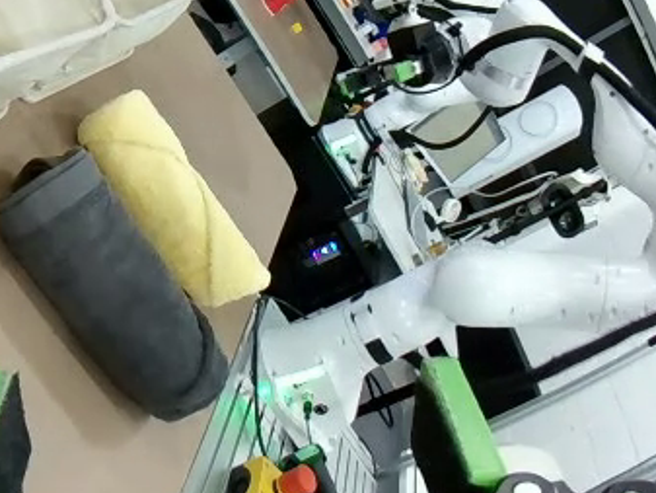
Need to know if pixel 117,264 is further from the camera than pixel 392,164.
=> no
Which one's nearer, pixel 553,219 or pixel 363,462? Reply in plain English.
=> Pixel 553,219 and pixel 363,462 differ in depth, and the closer of them is pixel 363,462.
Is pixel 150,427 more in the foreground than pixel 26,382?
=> no
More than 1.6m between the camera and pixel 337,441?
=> no
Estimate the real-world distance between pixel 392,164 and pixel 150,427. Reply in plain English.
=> Going straight from pixel 392,164 to pixel 150,427 covers 2.076m.
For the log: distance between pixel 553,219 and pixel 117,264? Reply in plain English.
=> Measured point to point, pixel 553,219 and pixel 117,264 are 1.776m apart.
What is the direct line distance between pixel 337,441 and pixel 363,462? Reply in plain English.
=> The direct distance between pixel 337,441 and pixel 363,462 works out to 0.156m.
